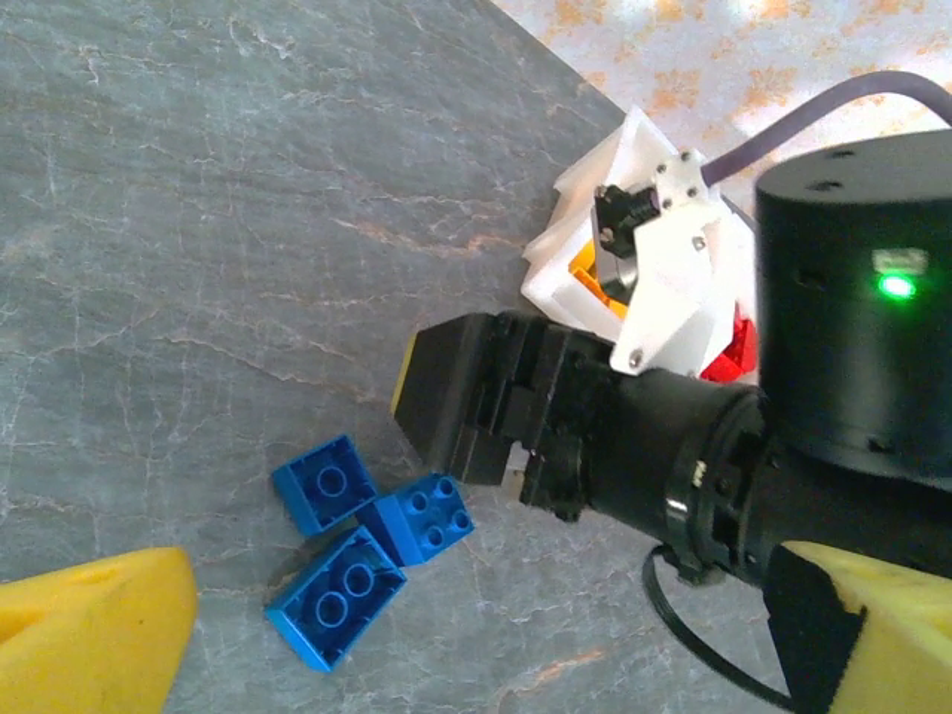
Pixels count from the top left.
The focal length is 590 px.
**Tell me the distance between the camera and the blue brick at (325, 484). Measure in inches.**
10.0

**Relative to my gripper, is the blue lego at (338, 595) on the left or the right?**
left

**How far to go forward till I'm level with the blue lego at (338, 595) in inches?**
3.9

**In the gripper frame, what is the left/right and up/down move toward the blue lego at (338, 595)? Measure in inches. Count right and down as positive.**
(-2.2, 4.5)

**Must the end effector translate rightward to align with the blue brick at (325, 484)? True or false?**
false

